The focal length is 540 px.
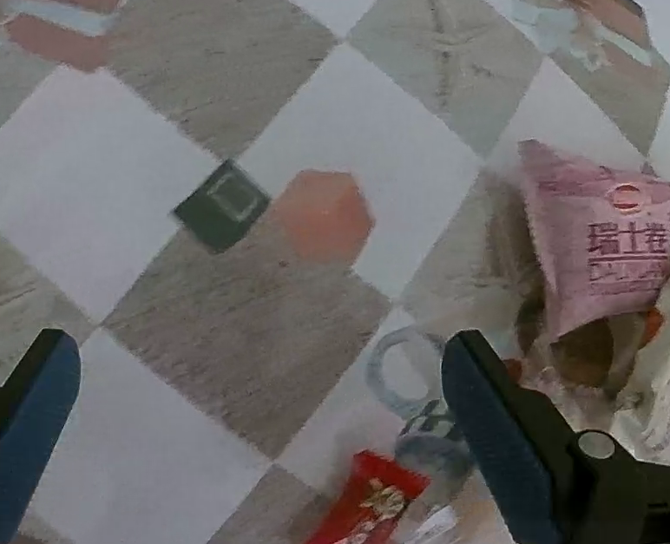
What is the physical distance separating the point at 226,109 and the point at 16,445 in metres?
0.119

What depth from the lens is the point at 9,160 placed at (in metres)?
0.139

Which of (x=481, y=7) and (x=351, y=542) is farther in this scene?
(x=481, y=7)

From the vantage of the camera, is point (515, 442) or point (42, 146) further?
point (42, 146)

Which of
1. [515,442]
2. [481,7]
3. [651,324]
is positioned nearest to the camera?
[515,442]

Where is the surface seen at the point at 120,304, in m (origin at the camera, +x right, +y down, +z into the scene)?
(-0.062, 0.011, 0.146)

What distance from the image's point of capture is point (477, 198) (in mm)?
180

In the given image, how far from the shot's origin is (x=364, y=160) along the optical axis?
6.69 inches

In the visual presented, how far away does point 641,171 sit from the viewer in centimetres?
20.5

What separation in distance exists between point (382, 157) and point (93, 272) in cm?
9.8

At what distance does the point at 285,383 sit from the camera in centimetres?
15.8

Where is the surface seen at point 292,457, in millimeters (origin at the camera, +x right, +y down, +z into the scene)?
(-12, 57, 157)

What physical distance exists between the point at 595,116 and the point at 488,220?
0.250 ft

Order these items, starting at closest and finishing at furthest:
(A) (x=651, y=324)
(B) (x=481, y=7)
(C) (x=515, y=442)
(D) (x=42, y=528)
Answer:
(C) (x=515, y=442), (D) (x=42, y=528), (A) (x=651, y=324), (B) (x=481, y=7)

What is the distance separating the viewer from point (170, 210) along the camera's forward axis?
0.499 ft

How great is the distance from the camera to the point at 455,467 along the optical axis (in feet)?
0.561

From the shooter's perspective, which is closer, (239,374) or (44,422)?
(44,422)

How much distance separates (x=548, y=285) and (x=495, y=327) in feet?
0.079

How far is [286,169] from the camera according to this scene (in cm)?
16.3

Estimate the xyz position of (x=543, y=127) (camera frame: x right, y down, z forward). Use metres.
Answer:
(0.083, -0.053, 0.192)

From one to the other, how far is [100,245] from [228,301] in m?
0.042

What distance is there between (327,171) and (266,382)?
68 mm

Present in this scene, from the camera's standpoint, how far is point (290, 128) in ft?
0.539
